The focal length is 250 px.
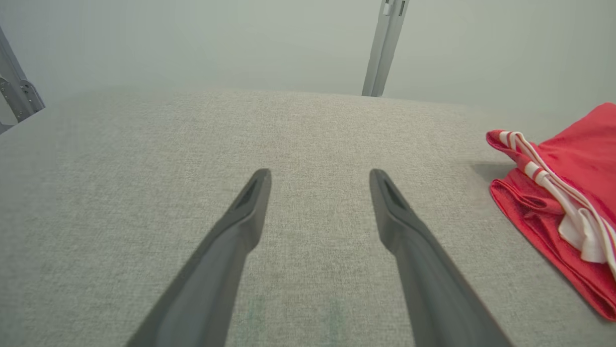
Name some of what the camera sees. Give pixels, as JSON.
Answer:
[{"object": "garment", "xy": [580, 192]}]

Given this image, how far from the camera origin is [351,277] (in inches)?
6.63

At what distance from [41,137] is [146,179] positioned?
0.15m

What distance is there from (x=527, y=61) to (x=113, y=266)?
3.463 ft

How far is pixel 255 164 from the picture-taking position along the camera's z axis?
239 millimetres

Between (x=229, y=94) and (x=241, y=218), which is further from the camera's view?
(x=229, y=94)

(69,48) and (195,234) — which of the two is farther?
(69,48)

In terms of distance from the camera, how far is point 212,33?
1.936 ft

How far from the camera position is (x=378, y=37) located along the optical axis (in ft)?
2.07

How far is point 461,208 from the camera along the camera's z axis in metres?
0.22

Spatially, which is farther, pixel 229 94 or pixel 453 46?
pixel 453 46

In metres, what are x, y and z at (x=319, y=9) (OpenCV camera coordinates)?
(0.028, -0.394, 0.575)

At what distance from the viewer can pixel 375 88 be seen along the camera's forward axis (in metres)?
0.73

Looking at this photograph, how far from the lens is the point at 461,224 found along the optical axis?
0.21 meters

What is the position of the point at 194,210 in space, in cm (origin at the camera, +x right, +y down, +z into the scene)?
(-8.8, 2.9, 19.5)

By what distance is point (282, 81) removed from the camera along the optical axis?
0.69m

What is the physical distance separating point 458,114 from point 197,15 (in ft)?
1.96

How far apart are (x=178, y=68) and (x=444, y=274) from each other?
0.75 metres
